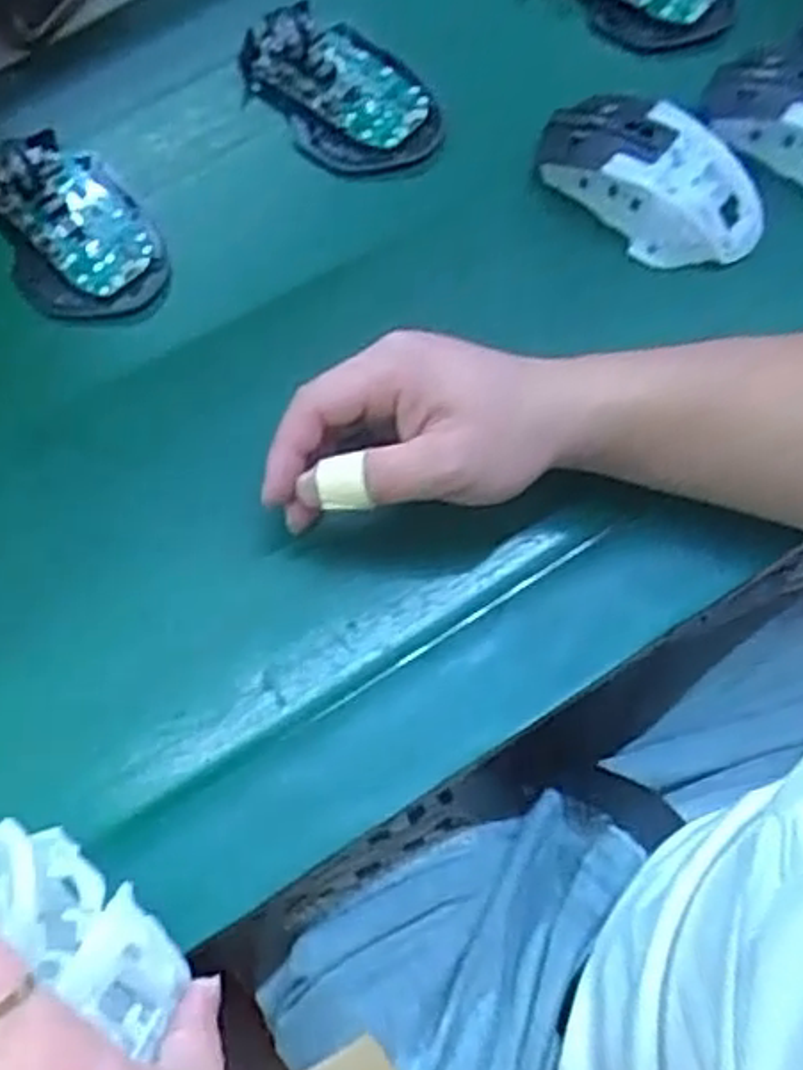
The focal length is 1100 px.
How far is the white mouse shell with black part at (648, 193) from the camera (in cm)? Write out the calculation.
Edges: (561, 109), (743, 259)
Physical size ≈ 11.7 cm
Size in pixels = sqrt((743 - 561)^2 + (259 - 109)^2) = 236 px
Depth = focal length * physical size / size in pixels = 1100 * 11.7 / 236 = 54.5 cm
